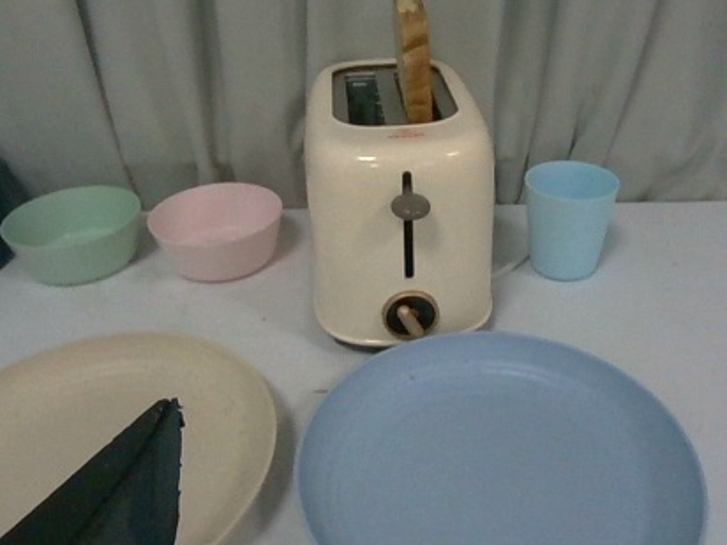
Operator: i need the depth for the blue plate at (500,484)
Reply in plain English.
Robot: Roughly 41.2 centimetres.
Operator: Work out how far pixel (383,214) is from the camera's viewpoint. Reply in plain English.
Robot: 46.0 centimetres from the camera.
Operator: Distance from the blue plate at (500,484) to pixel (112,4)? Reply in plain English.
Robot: About 50.4 centimetres, straight-line.
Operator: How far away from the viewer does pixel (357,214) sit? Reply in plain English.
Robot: Roughly 46.4 centimetres from the viewpoint.
